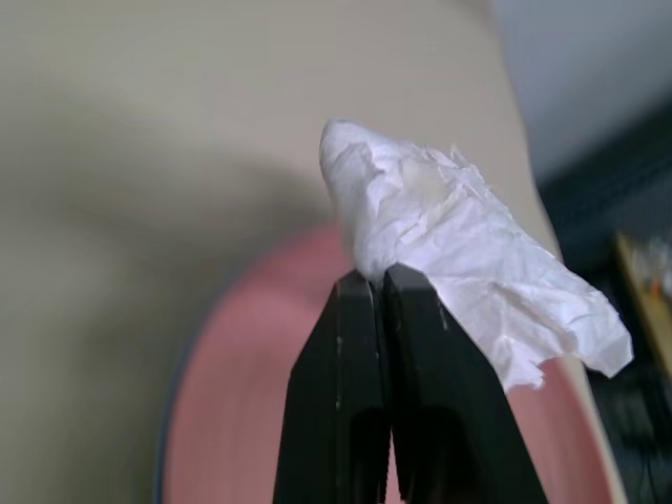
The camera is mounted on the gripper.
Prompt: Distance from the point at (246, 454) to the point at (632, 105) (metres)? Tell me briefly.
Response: I get 1.052 m.

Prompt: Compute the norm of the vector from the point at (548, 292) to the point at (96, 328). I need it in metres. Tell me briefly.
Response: About 0.151 m, straight-line.

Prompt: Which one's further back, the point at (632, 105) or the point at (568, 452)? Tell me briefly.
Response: I think the point at (632, 105).

